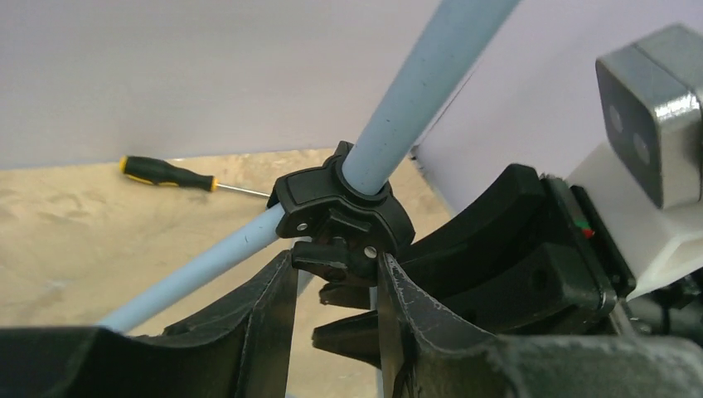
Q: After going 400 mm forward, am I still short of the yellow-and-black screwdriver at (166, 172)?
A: No
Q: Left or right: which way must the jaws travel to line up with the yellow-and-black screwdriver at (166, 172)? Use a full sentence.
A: Relative to the gripper, the yellow-and-black screwdriver at (166, 172) is on the left.
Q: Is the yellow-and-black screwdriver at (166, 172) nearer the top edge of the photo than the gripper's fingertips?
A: Yes.
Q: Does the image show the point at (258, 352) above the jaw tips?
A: No.
